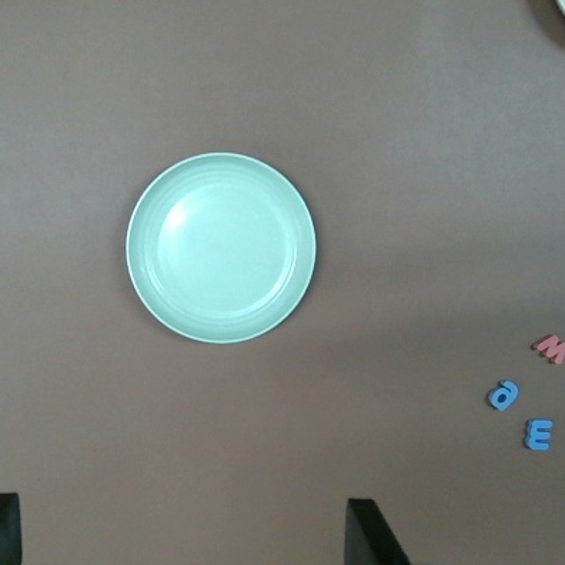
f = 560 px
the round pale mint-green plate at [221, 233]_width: 0.199 m
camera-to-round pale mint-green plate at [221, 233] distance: 0.598 m
